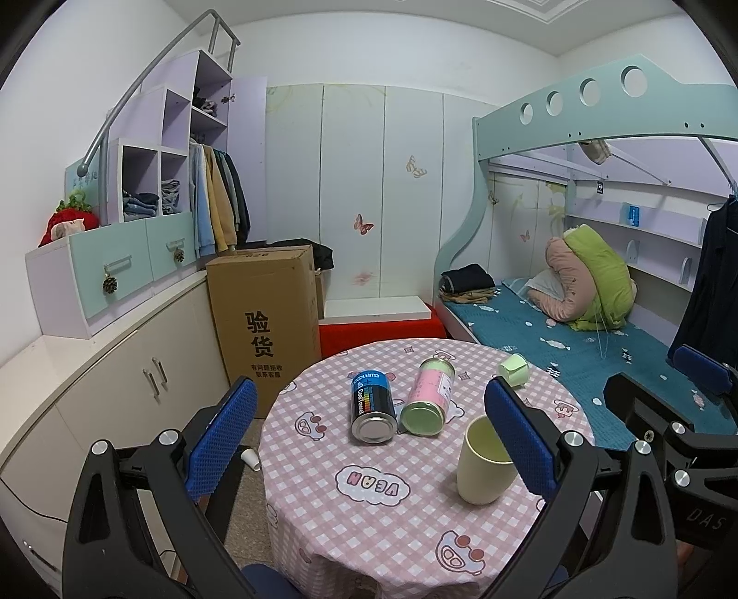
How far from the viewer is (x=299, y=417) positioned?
0.443 m

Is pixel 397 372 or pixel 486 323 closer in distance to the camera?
pixel 397 372

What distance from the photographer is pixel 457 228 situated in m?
1.875

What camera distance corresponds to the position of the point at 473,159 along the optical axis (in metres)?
1.715

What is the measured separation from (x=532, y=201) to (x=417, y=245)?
1.002 meters

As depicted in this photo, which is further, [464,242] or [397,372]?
[464,242]

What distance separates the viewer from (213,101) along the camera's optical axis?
131.6cm

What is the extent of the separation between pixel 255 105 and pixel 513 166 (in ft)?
5.929

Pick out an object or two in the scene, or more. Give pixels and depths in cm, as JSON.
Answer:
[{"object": "cup", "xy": [484, 466], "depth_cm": 23.6}]

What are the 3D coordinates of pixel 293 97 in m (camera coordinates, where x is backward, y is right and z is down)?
(-1.470, -0.494, -1.327)

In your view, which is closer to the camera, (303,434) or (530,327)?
(303,434)

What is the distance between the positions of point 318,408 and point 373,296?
60.48 inches

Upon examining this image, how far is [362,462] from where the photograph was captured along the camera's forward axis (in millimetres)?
356

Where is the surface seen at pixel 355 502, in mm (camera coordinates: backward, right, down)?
(-289, -17, 251)

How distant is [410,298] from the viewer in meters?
1.952

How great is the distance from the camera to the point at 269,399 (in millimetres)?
1315

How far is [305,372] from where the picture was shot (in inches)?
22.63

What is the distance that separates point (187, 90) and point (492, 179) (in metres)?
1.963
